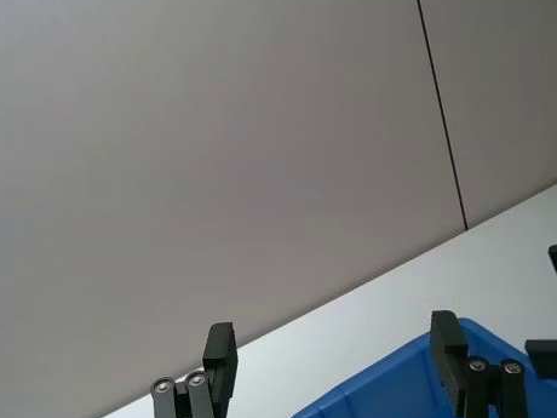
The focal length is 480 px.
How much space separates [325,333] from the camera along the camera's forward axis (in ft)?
1.828

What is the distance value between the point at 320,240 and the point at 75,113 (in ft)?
1.017

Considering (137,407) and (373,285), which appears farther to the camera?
(373,285)

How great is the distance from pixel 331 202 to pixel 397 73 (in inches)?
7.19

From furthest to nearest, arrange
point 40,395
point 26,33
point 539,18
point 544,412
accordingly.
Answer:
point 539,18 > point 40,395 > point 26,33 > point 544,412

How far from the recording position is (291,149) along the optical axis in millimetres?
556

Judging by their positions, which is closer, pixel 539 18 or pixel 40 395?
pixel 40 395

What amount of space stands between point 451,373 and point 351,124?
44.5cm

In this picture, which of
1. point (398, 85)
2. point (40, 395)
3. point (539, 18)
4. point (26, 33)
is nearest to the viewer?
point (26, 33)

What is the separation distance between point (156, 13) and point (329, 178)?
0.268 meters

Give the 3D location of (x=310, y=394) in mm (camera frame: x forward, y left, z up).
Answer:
(478, -32, -180)

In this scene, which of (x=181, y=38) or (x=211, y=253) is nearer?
(x=181, y=38)

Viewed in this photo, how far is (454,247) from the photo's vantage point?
2.081 ft

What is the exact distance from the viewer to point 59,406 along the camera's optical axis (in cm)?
53.4

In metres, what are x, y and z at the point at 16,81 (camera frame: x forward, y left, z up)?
(0.449, 0.244, 0.119)

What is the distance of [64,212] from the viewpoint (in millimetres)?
490

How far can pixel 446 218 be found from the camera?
0.659 m

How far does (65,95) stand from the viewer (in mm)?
466

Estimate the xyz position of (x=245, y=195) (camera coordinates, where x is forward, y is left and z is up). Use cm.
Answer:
(55.0, 3.7, 1.6)

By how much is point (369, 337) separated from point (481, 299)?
0.428 feet

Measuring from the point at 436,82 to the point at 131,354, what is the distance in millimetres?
493

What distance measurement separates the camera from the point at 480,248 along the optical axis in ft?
2.009

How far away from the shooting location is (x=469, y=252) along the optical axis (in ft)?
2.016
